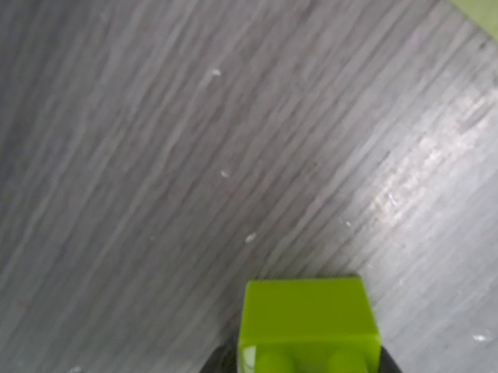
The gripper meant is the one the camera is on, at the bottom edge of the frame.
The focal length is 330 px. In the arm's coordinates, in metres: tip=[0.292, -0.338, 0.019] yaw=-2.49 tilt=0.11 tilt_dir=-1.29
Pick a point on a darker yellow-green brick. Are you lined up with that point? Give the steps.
Darker yellow-green brick: pixel (307, 319)
Spot straight below the gripper: (293, 366)
Error right in the picture: about 0.003 m
Error up in the picture: about 0.027 m
Picture right, in the arm's axes = (cos(yaw), sin(yaw)) = (cos(-2.49), sin(-2.49)) = (-0.795, -0.606)
Picture up, in the arm's axes = (-sin(yaw), cos(yaw)) = (0.606, -0.795)
Move = error right * picture right + error up * picture up = 0.003 * (-0.795, -0.606) + 0.027 * (0.606, -0.795) = (0.014, -0.023) m
Target = tip + move = (0.292, -0.338) + (0.014, -0.023) = (0.306, -0.361) m
Length of the move = sqrt(0.014^2 + (-0.023)^2) = 0.027 m
Lined up (within 0.02 m)? 0.027 >= 0.02, so no
